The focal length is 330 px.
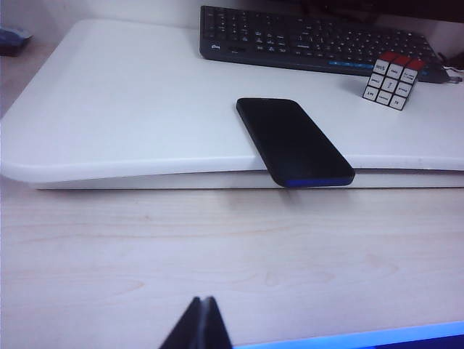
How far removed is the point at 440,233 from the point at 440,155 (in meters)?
0.09

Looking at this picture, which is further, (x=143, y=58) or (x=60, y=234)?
(x=143, y=58)

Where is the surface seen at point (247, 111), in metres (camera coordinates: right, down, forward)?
(0.011, -0.075, 0.381)

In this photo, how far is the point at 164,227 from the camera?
31.1 cm

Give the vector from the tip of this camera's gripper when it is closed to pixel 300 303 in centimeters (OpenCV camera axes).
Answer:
(6.0, 6.6, 17.5)

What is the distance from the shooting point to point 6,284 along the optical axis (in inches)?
9.62

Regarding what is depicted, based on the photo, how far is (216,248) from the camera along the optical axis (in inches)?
11.84

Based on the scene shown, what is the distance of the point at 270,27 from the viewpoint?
22.55 inches

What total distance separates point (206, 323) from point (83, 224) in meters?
0.25

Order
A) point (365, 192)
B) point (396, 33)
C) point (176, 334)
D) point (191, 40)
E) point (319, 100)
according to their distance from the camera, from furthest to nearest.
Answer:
1. point (396, 33)
2. point (191, 40)
3. point (319, 100)
4. point (365, 192)
5. point (176, 334)

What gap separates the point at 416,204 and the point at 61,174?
1.250 ft

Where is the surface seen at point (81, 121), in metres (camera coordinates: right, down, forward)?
(-0.155, -0.053, 0.328)

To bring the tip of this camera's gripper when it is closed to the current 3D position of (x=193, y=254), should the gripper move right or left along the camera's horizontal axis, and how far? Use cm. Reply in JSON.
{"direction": "left", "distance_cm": 3.1}

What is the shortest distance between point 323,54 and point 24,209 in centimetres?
48.1

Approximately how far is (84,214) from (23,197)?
0.06 meters

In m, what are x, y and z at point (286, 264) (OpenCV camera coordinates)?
(0.043, 0.080, 0.299)

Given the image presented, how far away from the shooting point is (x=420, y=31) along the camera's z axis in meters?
0.73

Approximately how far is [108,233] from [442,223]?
1.176 feet

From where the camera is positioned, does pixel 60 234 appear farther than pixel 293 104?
No

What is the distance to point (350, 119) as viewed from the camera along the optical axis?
42.6 centimetres

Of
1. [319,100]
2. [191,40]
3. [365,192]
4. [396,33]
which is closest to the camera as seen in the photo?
[365,192]

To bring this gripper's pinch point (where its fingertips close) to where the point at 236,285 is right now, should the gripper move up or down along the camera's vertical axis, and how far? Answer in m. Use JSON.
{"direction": "down", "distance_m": 0.053}

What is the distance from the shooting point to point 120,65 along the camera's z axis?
0.45 meters

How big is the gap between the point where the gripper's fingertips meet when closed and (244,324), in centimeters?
17.1

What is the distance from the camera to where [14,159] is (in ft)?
0.89

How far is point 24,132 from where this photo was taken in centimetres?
30.1
